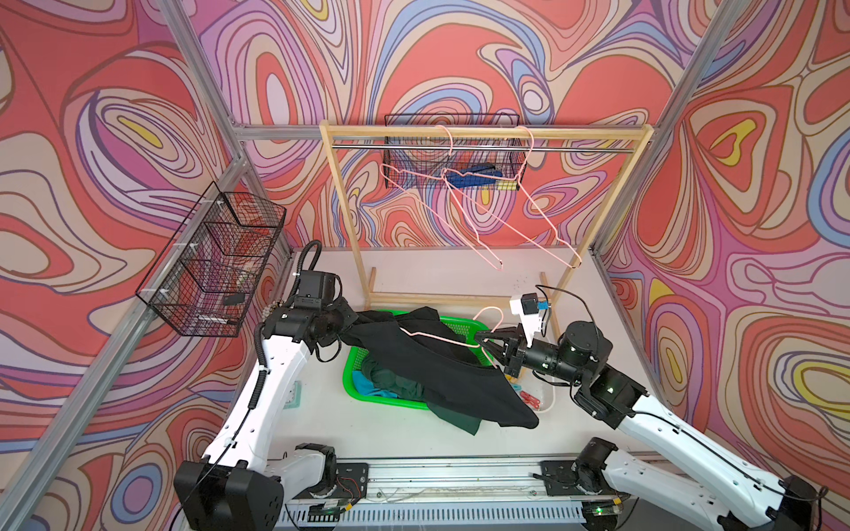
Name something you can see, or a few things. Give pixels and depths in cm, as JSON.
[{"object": "teal t-shirt", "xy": [365, 386], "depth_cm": 80.0}, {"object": "dark green t-shirt", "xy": [380, 379], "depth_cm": 77.9}]
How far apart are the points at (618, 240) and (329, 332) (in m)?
1.031
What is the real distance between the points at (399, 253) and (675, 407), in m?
0.986
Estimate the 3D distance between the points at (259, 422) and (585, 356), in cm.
47.9
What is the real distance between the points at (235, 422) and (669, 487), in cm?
68.3
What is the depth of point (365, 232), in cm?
121.7
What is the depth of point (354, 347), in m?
0.864
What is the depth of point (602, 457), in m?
0.649
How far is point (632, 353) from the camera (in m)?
0.966
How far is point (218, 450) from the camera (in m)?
0.395
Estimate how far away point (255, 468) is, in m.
0.399
